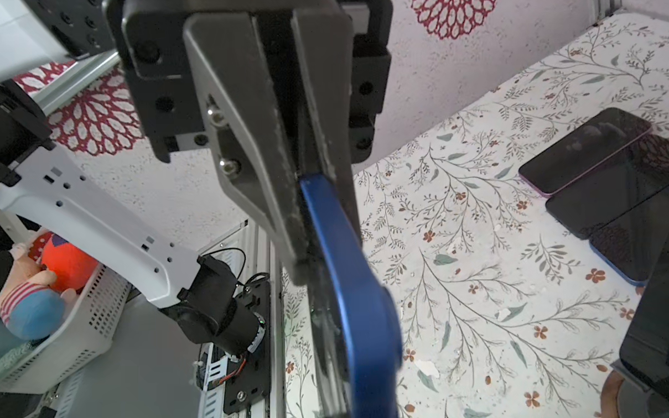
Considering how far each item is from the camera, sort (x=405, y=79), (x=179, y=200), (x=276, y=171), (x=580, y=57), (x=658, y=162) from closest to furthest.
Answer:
1. (x=276, y=171)
2. (x=658, y=162)
3. (x=580, y=57)
4. (x=405, y=79)
5. (x=179, y=200)

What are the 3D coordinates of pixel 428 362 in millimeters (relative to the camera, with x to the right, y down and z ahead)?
(103, 157, 389)

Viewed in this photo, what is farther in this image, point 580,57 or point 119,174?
point 119,174

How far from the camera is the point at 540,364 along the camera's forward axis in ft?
1.078

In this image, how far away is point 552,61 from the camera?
615 millimetres

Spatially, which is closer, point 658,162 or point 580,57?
point 658,162

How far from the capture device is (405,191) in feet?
1.972

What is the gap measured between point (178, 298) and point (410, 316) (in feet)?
0.916

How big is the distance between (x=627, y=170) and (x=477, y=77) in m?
0.383

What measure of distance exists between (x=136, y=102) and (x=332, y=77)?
7.8 centimetres

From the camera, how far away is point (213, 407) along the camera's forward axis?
1.697 feet

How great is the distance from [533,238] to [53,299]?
79.6cm

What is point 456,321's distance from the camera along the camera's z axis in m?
0.403

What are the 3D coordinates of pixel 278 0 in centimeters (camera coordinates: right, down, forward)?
(-1.8, -6.5, 13.1)

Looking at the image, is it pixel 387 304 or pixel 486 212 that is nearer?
pixel 387 304

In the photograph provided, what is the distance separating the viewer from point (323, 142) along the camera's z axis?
110mm

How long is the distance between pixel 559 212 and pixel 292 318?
38.2 centimetres

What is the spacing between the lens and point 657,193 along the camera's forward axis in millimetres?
365

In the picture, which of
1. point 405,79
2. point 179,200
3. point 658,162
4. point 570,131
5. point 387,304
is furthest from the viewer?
point 179,200

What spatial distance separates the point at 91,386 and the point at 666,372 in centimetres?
86.7

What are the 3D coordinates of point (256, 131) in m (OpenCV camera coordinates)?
(-0.021, -0.020, 0.107)

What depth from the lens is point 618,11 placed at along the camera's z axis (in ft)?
1.997

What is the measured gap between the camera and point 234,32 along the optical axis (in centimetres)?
11.8
